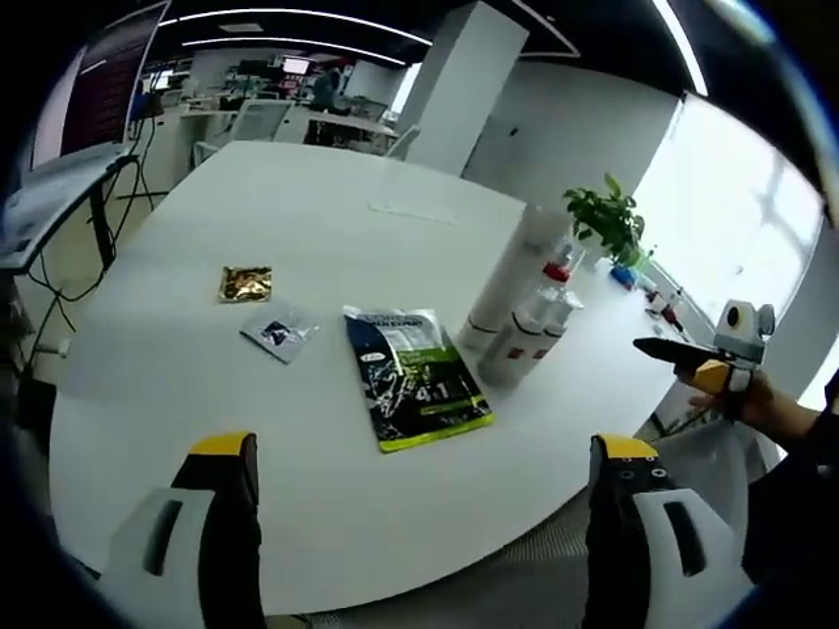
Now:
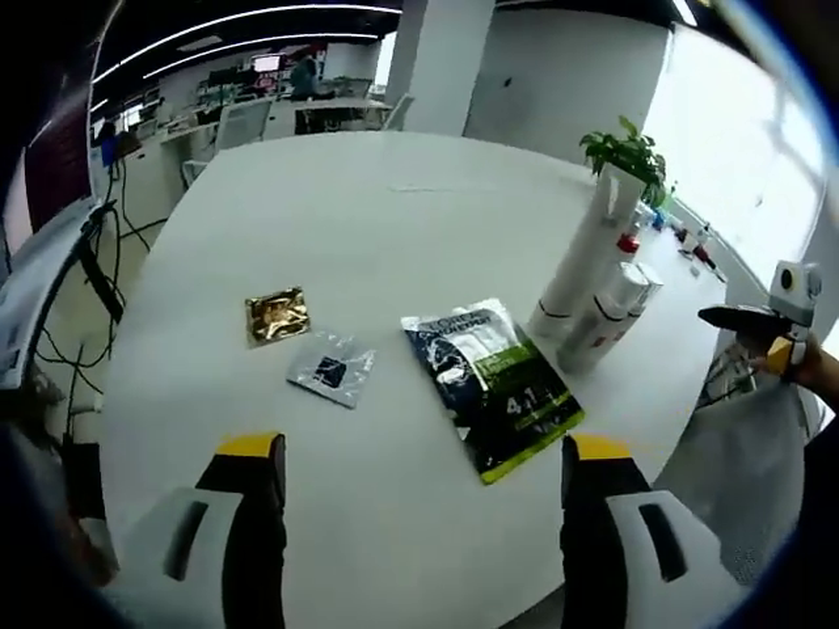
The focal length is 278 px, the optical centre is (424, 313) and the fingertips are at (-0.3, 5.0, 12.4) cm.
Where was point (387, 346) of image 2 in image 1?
[328, 324]
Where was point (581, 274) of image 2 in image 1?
[504, 293]
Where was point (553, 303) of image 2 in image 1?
[479, 317]
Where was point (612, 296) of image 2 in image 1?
[528, 312]
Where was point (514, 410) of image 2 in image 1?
[423, 398]
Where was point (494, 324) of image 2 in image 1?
[424, 328]
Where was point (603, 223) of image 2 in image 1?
[526, 248]
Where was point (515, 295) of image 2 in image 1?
[452, 310]
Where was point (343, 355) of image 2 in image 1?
[290, 323]
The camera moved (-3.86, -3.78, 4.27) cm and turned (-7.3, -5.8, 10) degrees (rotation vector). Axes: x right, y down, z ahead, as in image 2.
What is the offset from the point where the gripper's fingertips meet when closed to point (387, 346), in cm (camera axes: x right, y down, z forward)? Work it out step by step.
Same point in image 1: (328, 324)
Lens distortion: small
Without the rotation = (328, 324) rotated by (7.3, 5.8, -10) degrees = (359, 303)
Disparity in y = 303 − 346 = -43 px
Pixels from centre = 303 − 313 = -10 px
Depth = (focal length × move down − pixels from centre × move ahead) / disparity = (278 × (-3.78) − (-10) × 4.27) / (-43) = (-1050.84 − (-42.7)) / (-43) = -1008.14 / (-43) = 23.4 cm
Right of the camera = (x − centre x) × depth / focal length = (387 − 424) × 23.4 / 278 = -3.1 cm
Down from the camera = (y − centre y) × depth / focal length = (346 − 313) × 23.4 / 278 = 2.8 cm
From the fingertips = (right, down, depth) − fingertips = (-3.1, 2.8, 23.4) − (-0.3, 5.0, 12.4) = (-2.8, -2.2, 11.0) cm
Between the fingers? no
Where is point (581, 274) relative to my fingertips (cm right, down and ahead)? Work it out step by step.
Same point in image 1: (504, 293)
Lens distortion: too large to triangulate
Depth ≈ 21.7 cm
Right of the camera ≈ 13.9 cm
Down from the camera ≈ -3.5 cm
From the fingertips = (right, down, depth) − fingertips = (13.9, -3.5, 21.7) − (-0.3, 5.0, 12.4) = (14.2, -8.5, 9.3) cm
Between the fingers? no
